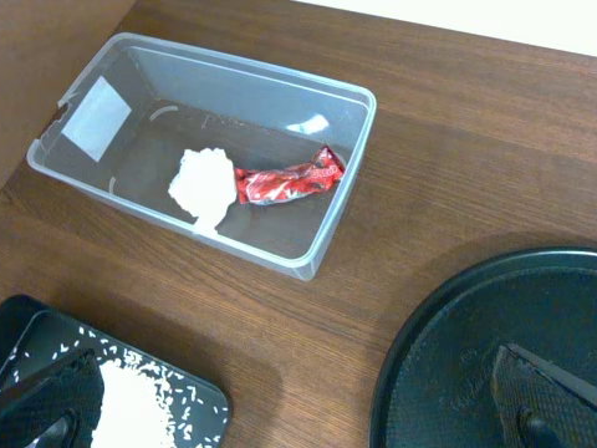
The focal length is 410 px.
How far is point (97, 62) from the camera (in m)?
0.452
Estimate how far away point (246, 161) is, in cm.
47.8
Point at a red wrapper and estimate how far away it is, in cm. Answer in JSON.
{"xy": [276, 186], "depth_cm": 43.2}
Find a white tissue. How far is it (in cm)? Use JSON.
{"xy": [202, 191], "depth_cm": 44.4}
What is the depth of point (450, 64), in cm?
50.2
